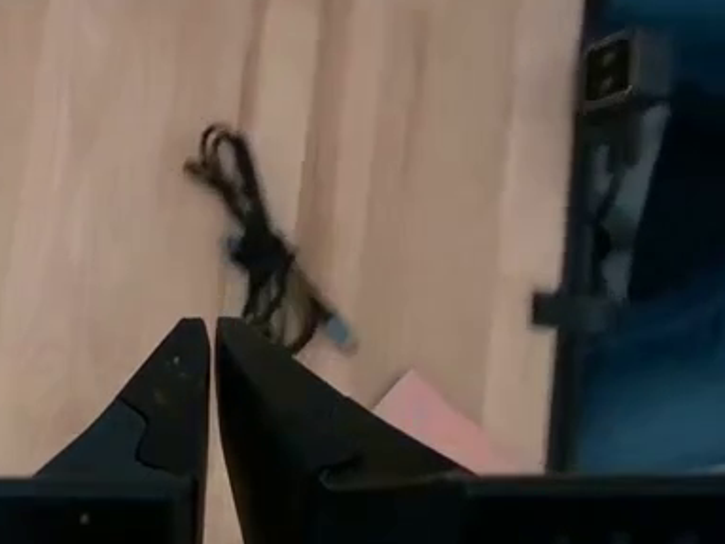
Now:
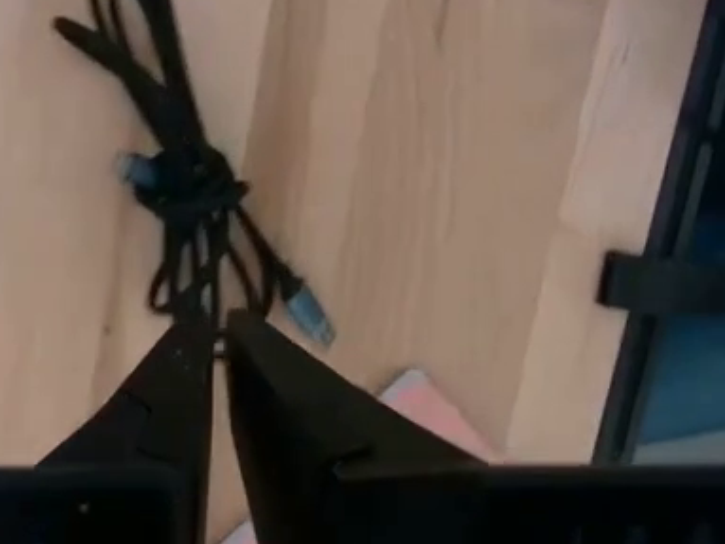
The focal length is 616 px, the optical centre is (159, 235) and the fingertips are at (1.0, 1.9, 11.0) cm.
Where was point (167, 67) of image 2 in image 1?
[248, 186]
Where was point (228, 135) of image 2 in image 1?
[286, 221]
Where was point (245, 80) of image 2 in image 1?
[292, 188]
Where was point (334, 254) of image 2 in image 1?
[354, 294]
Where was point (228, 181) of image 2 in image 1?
[286, 248]
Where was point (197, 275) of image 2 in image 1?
[269, 307]
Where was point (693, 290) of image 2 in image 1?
[596, 316]
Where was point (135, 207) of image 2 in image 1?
[232, 267]
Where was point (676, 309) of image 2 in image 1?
[586, 329]
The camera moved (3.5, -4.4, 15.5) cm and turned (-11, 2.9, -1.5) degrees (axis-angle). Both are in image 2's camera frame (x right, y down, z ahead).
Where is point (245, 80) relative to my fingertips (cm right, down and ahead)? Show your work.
In image 1: (292, 188)
Lens distortion: small, but the shift is too small to rely on once the turn is undone
Depth ≈ 24.0 cm
Right of the camera = (x - centre x) · depth / focal length = (245 - 159) · 24.0 / 616 = 3.4 cm
Down from the camera = (y - centre y) · depth / focal length = (80 - 235) · 24.0 / 616 = -6.0 cm
Offset = (right, down, depth) - fingertips = (3.4, -6.0, 24.0) - (1.0, 1.9, 11.0) = (2.4, -7.9, 13.0) cm
Between the fingers? no
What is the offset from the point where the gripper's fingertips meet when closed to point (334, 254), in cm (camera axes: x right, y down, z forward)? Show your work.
In image 1: (354, 294)
Lens distortion: small
Corrected for the turn = (354, 294) rotated by (11, -2.9, 1.5) degrees = (320, 180)
Shift in y = 180 - 254 = -74 px
Pixels from centre = 180 - 235 = -55 px
Depth = (focal length · move down - pixels from centre · move ahead) / shift = (616 · (-4.4) - (-55) · 15.5) / (-74) = (-2710.4 - (-852.5)) / (-74) = -1857.9 / (-74) = 25.1 cm
Right of the camera = (x - centre x) · depth / focal length = (334 - 159) · 25.1 / 616 = 7.1 cm
Down from the camera = (y - centre y) · depth / focal length = (254 - 235) · 25.1 / 616 = 0.8 cm
Offset = (right, down, depth) - fingertips = (7.1, 0.8, 25.1) - (1.0, 1.9, 11.0) = (6.1, -1.1, 14.1) cm
Between the fingers? no
